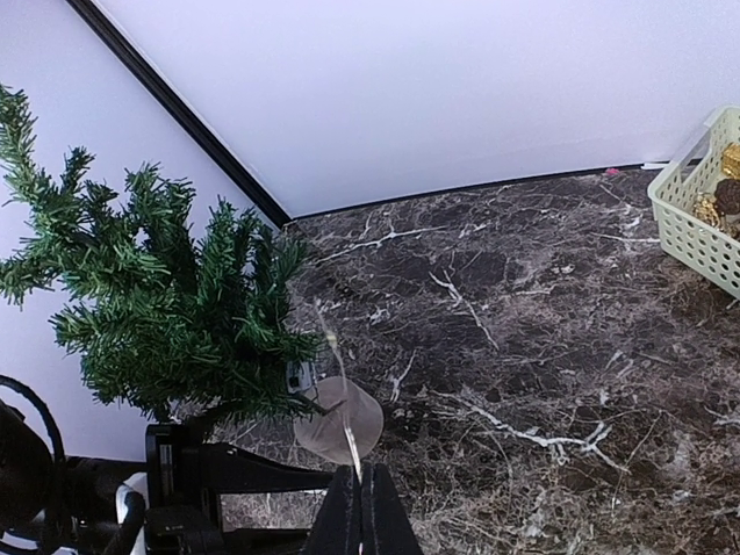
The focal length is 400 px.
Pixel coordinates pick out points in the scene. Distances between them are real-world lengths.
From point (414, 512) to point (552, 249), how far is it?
341 millimetres

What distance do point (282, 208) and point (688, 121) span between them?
85.4 centimetres

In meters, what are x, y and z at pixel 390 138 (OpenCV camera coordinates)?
(0.036, -0.235, 0.649)

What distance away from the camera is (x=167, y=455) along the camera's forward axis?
160 mm

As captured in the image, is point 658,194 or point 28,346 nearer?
point 658,194

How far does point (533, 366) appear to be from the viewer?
0.38m

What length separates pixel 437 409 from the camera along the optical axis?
41.3 cm

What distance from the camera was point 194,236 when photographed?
805 millimetres

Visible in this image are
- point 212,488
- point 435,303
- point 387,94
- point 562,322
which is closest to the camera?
point 212,488

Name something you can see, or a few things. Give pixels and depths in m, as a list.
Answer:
- tree (162, 301): 0.231 m

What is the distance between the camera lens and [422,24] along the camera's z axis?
1.500ft

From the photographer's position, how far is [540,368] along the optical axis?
1.226ft

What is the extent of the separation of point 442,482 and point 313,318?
351 millimetres

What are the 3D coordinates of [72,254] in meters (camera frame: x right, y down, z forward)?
(-0.191, -0.015, 0.206)

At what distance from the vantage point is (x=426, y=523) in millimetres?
332

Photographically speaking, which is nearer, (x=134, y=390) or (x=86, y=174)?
(x=134, y=390)

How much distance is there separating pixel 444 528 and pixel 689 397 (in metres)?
0.26

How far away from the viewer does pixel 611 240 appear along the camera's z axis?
41.2 cm
